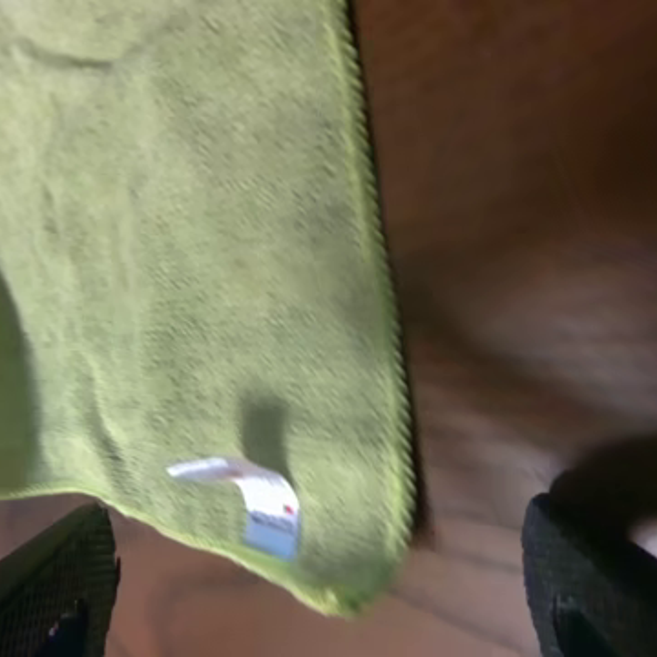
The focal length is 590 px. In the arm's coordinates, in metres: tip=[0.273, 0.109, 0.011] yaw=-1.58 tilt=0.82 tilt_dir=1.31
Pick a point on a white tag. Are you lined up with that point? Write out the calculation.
White tag: at (269, 493)
Going straight down, the gripper lands at: (409, 487)
Gap right in the image ≈ -0.043 m
Gap up in the image ≈ -0.019 m
Image right, in the arm's axes = (cos(yaw), sin(yaw)) = (cos(-1.58), sin(-1.58)) = (-0.009, -1.000)
Image up, in the arm's axes = (-sin(yaw), cos(yaw)) = (1.000, -0.009)
Move = gap right × image right + gap up × image up = -0.043 × (-0.009, -1.000) + (-0.019) × (1.000, -0.009) = (-0.019, 0.043) m
Goal = tip + move = (0.273, 0.109) + (-0.019, 0.043) = (0.254, 0.152) m
Distance to move = √((-0.019)² + 0.043²) = 0.047 m
Lined up (within 0.02 m)? 0.047 ≥ 0.02, so no
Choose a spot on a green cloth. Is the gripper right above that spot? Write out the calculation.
Green cloth: at (163, 331)
Going straight down, the gripper lands at: (409, 487)
Gap right in the image ≈ -0.087 m
Gap up in the image ≈ 0.014 m
Image right, in the arm's axes = (cos(yaw), sin(yaw)) = (cos(-1.58), sin(-1.58)) = (-0.009, -1.000)
Image up, in the arm's axes = (-sin(yaw), cos(yaw)) = (1.000, -0.009)
Move = gap right × image right + gap up × image up = -0.087 × (-0.009, -1.000) + 0.014 × (1.000, -0.009) = (0.015, 0.087) m
Goal = tip + move = (0.273, 0.109) + (0.015, 0.087) = (0.288, 0.196) m
Distance to move = √(0.015² + 0.087²) = 0.088 m
Lined up (within 0.02 m)? 0.088 ≥ 0.02, so no
